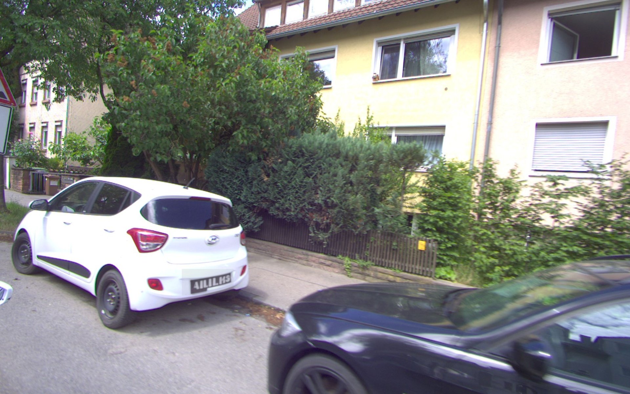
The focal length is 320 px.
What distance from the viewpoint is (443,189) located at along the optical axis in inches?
249

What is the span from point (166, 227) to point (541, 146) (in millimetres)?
9128

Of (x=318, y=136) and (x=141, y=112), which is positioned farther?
(x=318, y=136)

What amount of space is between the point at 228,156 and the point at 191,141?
910 mm

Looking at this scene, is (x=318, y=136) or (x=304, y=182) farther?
(x=318, y=136)

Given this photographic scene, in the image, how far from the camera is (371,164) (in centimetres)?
566

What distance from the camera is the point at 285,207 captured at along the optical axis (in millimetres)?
6449

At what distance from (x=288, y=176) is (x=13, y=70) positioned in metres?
7.94

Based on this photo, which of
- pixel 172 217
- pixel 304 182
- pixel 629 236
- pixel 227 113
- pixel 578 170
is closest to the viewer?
pixel 172 217

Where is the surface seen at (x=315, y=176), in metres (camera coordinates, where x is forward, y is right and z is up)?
(6.25, -0.02, 0.54)

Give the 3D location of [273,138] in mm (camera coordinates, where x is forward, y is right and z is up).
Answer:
(6686, -891, 1336)

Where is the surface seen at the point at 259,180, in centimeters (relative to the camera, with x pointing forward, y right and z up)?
(663, -116, 49)

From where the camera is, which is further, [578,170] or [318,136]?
[578,170]

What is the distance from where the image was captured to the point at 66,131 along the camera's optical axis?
18866 millimetres

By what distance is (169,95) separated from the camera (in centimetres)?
521

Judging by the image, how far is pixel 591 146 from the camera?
7.90m

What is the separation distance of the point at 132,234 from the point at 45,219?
1.99m

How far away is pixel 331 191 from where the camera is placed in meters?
6.01

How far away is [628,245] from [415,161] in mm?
3029

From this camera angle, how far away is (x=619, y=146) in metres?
7.51

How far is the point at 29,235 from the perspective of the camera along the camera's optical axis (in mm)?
4391

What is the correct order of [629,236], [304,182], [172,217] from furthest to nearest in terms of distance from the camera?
[304,182], [629,236], [172,217]

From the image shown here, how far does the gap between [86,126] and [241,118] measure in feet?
60.4
